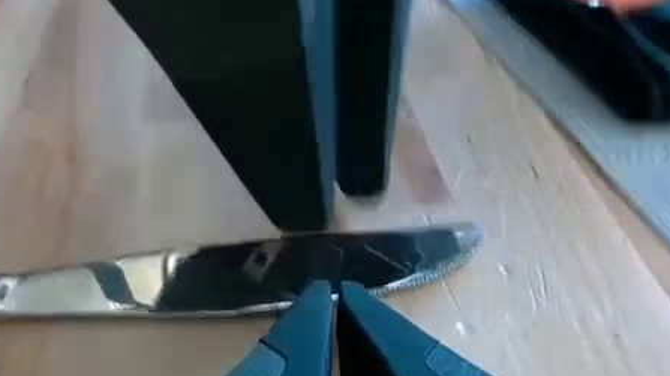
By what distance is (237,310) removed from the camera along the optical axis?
0.11 metres

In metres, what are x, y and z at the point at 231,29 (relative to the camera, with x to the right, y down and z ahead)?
(-0.017, -0.026, 0.080)

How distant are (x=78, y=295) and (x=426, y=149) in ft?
0.35

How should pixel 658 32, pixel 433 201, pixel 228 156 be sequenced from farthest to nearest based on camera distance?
pixel 658 32 → pixel 433 201 → pixel 228 156

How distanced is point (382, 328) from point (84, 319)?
69 mm

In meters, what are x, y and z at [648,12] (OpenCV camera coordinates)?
(0.114, -0.063, 0.191)

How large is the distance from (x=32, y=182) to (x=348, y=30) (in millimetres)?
95

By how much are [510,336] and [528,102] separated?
0.09 meters

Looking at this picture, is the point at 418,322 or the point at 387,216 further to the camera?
the point at 387,216

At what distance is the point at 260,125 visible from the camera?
0.291 ft

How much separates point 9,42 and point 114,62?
1.62 inches

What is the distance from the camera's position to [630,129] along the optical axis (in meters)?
0.17

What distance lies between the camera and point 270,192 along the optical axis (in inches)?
3.79

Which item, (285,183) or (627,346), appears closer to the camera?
(285,183)

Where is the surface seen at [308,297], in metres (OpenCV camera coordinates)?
(-0.005, 0.021, 0.092)

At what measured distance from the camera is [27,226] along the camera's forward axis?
0.387 feet

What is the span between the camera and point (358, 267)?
0.12m

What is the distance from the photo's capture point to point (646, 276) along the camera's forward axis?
0.425 feet

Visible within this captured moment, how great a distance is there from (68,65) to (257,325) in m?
0.12

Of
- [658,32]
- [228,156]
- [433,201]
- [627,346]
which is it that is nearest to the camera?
[228,156]

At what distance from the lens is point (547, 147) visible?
0.523 feet

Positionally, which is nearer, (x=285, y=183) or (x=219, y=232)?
(x=285, y=183)

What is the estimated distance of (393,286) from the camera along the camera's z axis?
0.12 m
